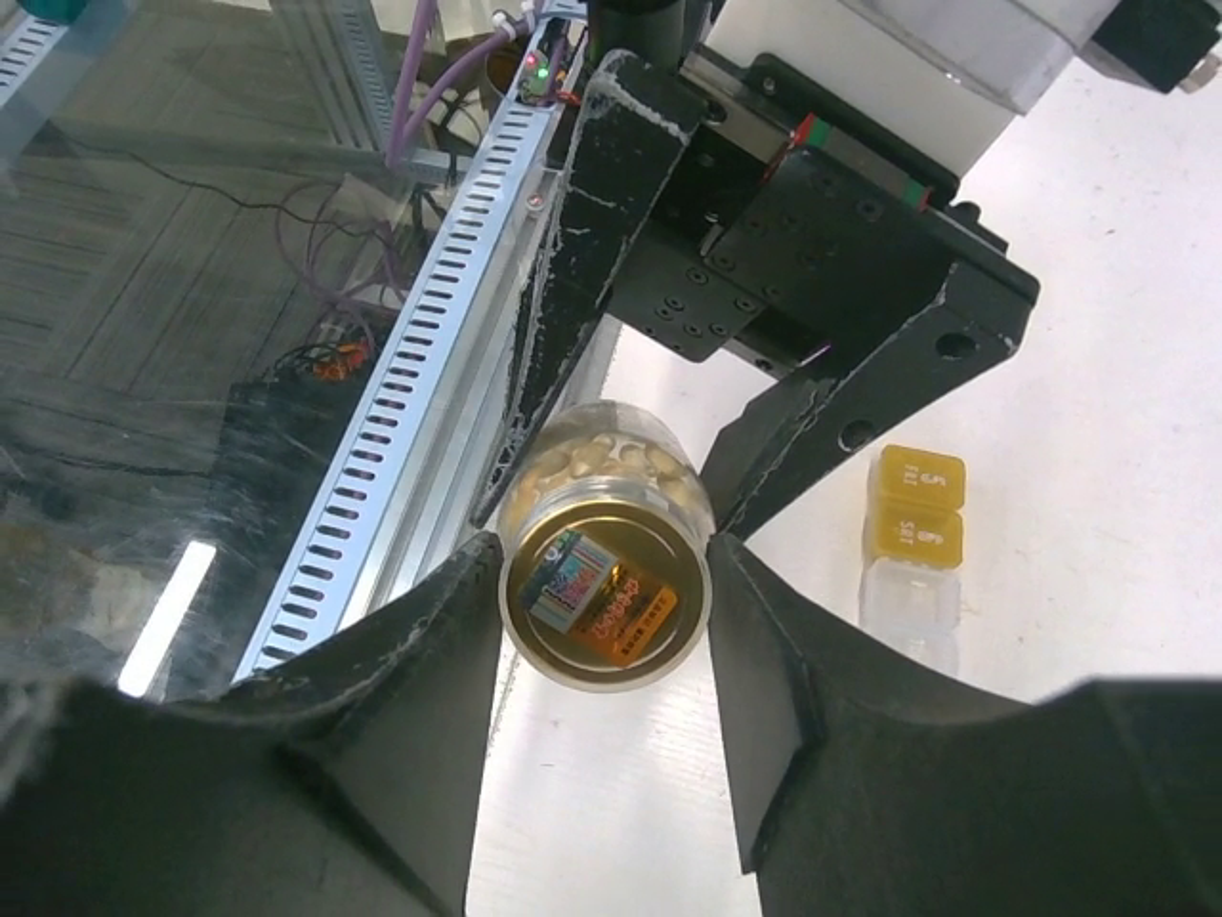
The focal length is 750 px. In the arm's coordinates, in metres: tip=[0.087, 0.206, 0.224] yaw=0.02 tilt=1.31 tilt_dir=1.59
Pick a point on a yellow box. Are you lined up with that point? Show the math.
Yellow box: pixel (909, 476)
Spot straight below the gripper: (606, 551)
Error right in the image ≈ 0.141 m
Error up in the image ≈ 0.098 m
Image right, in the arm's axes = (cos(yaw), sin(yaw)) = (cos(0.02), sin(0.02)) = (1.000, 0.020)
Image up, in the arm's axes = (-sin(yaw), cos(yaw)) = (-0.020, 1.000)
Move = error right × image right + error up × image up = 0.141 × (1.000, 0.020) + 0.098 × (-0.020, 1.000) = (0.139, 0.101) m
Goal = tip + move = (0.087, 0.206) + (0.139, 0.101) = (0.226, 0.307) m
Distance to move = √(0.139² + 0.101²) = 0.172 m
Lined up (within 0.02 m)? 0.172 ≥ 0.02, so no
